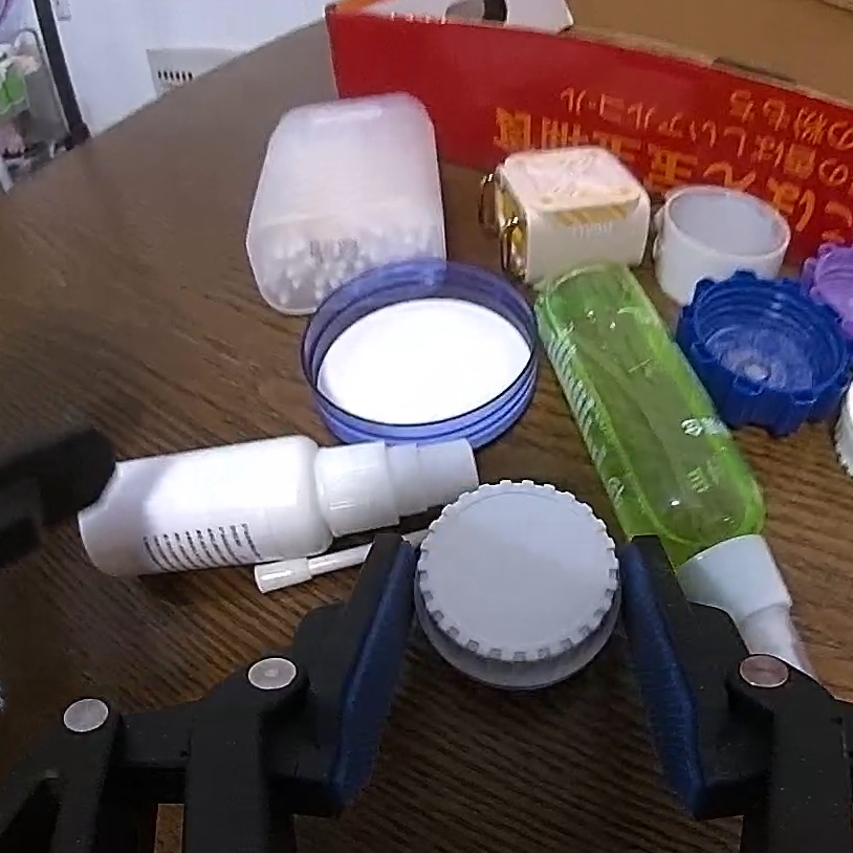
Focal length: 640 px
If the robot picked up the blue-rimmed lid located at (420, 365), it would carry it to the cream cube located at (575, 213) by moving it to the right in the frame.
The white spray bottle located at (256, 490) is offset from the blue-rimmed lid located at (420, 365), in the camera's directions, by 2.9 centimeters to the left, 2.9 centimeters down and 5.4 centimeters back.
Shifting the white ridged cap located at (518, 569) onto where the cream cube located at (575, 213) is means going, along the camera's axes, 1.8 centimeters to the right, 8.6 centimeters up and 8.2 centimeters forward.
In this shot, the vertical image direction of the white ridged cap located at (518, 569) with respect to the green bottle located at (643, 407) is down.
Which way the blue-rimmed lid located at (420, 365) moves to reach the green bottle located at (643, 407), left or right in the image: right.
